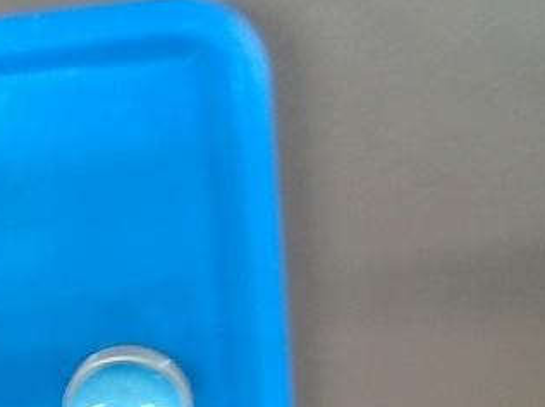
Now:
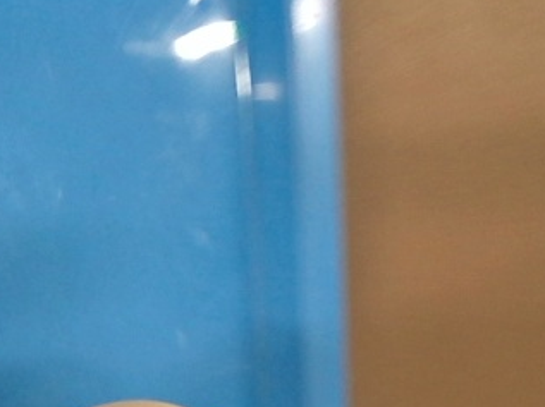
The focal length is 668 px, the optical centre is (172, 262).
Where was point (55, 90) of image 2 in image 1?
[75, 159]
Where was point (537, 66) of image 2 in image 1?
[461, 126]
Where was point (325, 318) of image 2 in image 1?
[273, 332]
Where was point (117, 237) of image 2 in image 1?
[125, 265]
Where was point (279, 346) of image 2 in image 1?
[244, 348]
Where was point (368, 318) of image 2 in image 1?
[323, 325]
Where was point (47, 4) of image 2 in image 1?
[66, 97]
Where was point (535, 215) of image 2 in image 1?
[462, 246]
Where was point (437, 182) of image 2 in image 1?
[377, 221]
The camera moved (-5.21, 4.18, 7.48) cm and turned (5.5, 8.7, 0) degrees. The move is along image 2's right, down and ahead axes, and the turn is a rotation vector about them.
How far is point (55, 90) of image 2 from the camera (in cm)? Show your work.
Match in image 1: (75, 159)
Lens distortion: small
With the camera's turn undone = (75, 159) rotated by (-5.5, -8.7, 0) degrees = (-30, 222)
Disparity in y = 222 - 90 = 132 px
Pixels from centre = 222 - 262 = -40 px
Depth = (focal length * move down - pixels from centre * move ahead) / disparity = (668 * 4.18 - (-40) * 7.48) / 132 = (2792.24 - (-299.2)) / 132 = 3091.44 / 132 = 23.4 cm
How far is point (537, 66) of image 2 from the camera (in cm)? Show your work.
Match in image 1: (461, 126)
Lens distortion: small
With the camera's turn undone = (461, 126) rotated by (-5.5, -8.7, 0) degrees = (344, 197)
Disparity in x = 344 - 537 = -193 px
Pixels from centre = 344 - 172 = 172 px
Depth = (focal length * move right - pixels from centre * move ahead) / disparity = (668 * (-5.21) - 172 * 7.48) / (-193) = (-3480.28 - 1286.56) / (-193) = -4766.84 / (-193) = 24.7 cm
